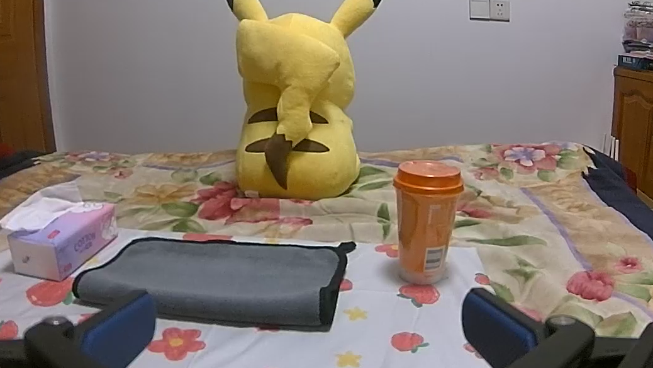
Q1. Claim one: the Pikachu plush sits left of the orange cup. Claim two: the Pikachu plush sits right of the orange cup. Which claim is true, the first claim or the second claim?
A1. The first claim.

Q2. Hauling the Pikachu plush over to the orange cup, which side of the Pikachu plush is the leading side, right or left?
A2. Right.

Q3. If the photo were read like a map with north at the top, which of the Pikachu plush or the orange cup would be further south?
A3. The orange cup.

Q4. If a radar at the camera scanned the scene, which of the orange cup or the Pikachu plush would give the shorter echo delay?
A4. The orange cup.

Q5. Comparing closeness to the camera, which of these claims is accurate: the orange cup is nearer or the Pikachu plush is nearer?
A5. The orange cup is nearer.

